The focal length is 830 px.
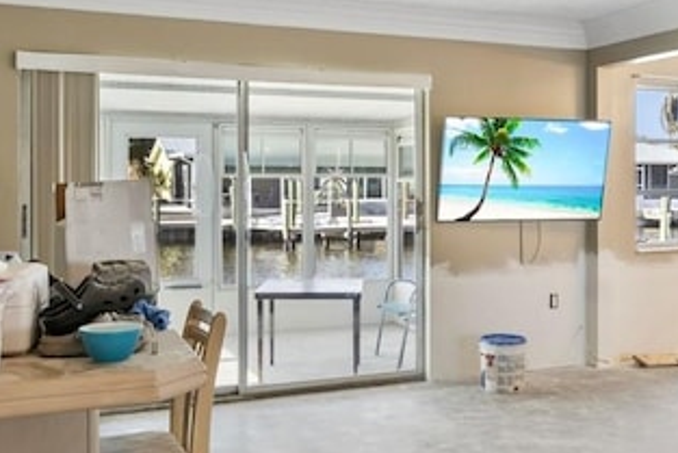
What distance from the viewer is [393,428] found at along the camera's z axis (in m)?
4.59

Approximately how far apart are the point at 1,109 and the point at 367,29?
218 cm

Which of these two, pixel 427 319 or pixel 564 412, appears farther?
pixel 427 319

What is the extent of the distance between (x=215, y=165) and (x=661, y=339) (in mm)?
3497

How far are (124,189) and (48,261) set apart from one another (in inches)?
93.1

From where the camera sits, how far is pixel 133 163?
205 inches

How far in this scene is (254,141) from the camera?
5.48m

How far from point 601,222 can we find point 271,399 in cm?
263

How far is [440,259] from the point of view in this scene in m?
5.64

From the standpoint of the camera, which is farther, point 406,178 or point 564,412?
point 406,178

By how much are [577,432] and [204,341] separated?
2.33m

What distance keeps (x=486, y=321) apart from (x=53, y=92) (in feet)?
10.2

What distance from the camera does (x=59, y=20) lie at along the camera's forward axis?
486cm

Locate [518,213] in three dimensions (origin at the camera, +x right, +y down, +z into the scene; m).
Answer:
(1.24, -0.09, 5.62)

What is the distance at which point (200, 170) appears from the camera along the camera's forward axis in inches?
213

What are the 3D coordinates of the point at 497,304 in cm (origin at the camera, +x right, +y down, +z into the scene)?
(112, 55, 579)

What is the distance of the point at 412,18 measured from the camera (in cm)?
542

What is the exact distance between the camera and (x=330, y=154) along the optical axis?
5.91 m

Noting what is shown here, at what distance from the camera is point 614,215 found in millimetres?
5949

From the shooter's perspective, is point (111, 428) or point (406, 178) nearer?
point (111, 428)

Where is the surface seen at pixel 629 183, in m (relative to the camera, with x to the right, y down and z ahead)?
(2.17, -0.32, 6.00)
